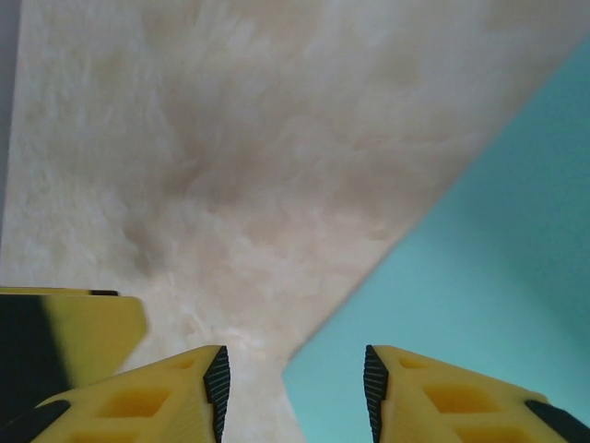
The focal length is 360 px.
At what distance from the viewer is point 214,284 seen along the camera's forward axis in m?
0.225

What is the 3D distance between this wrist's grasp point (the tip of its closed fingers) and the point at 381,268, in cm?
8.1

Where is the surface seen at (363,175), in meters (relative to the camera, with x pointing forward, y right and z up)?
(0.168, 0.032, 0.023)

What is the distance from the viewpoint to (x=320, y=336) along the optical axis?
0.181 meters

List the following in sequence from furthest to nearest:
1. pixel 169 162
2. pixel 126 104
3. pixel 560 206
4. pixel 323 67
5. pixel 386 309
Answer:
pixel 126 104, pixel 169 162, pixel 323 67, pixel 386 309, pixel 560 206

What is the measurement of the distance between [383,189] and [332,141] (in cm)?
3.6

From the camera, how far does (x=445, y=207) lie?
0.147 metres

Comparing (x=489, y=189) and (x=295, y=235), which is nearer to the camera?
(x=489, y=189)

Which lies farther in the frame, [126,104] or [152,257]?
[126,104]

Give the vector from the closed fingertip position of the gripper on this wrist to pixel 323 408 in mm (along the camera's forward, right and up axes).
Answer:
(86, 13, -55)

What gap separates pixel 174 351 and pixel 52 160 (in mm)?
254

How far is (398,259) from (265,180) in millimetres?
86

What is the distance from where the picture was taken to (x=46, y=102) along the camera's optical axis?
1.232ft

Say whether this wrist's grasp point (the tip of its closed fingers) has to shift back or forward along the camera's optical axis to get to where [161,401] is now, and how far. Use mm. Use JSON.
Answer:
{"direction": "back", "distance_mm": 25}

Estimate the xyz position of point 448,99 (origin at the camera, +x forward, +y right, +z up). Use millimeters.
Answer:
(147, 62, 51)

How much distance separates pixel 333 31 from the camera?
0.178 metres

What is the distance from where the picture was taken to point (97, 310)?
0.119 metres

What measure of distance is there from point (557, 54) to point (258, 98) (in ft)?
0.455

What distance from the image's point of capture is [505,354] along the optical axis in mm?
134

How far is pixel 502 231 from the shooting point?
0.135 meters

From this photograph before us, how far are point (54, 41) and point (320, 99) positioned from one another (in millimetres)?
339

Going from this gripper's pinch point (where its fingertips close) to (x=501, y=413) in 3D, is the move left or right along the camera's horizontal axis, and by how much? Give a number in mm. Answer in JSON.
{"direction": "right", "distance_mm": 34}

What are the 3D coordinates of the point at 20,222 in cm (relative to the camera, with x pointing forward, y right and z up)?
(41.3, -31.6, 0.3)

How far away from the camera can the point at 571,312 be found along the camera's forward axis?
123 mm

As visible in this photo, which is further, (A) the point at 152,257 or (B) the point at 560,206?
(A) the point at 152,257

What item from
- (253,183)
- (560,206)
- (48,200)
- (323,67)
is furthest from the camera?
(48,200)

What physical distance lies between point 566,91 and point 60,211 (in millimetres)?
398
